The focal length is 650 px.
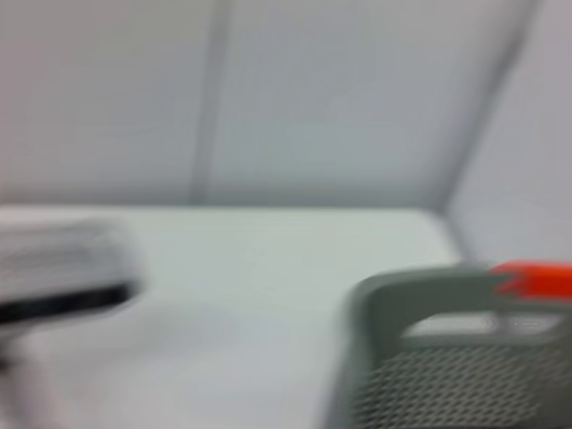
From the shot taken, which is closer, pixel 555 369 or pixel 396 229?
pixel 555 369

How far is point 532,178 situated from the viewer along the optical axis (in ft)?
2.205

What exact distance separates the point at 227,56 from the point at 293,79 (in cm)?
7.3

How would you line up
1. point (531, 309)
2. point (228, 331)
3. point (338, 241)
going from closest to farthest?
point (531, 309), point (228, 331), point (338, 241)

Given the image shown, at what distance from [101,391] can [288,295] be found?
196 mm

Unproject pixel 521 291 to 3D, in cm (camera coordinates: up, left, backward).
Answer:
(-5.2, -16.0, -44.7)

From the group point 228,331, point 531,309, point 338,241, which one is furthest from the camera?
point 338,241

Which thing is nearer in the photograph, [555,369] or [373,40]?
[555,369]

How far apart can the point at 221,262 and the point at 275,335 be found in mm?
103

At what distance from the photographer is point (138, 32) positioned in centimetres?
60.7

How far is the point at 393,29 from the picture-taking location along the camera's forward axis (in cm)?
65.3

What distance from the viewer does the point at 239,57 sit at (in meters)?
0.643

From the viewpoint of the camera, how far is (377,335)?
43.8cm

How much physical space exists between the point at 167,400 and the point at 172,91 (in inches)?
11.92

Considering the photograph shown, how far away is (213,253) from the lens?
2.162 ft

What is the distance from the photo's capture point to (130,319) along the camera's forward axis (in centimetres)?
58.1

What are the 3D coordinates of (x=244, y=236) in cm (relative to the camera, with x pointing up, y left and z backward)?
(-2.3, 4.4, -68.5)

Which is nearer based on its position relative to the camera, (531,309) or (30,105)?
(531,309)

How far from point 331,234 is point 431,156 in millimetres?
165

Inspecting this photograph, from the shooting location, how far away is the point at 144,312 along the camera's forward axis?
0.590m

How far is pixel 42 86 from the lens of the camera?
2.064 ft

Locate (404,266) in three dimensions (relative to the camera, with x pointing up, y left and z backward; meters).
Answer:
(-0.055, -0.124, -0.689)

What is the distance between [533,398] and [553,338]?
2.72 inches
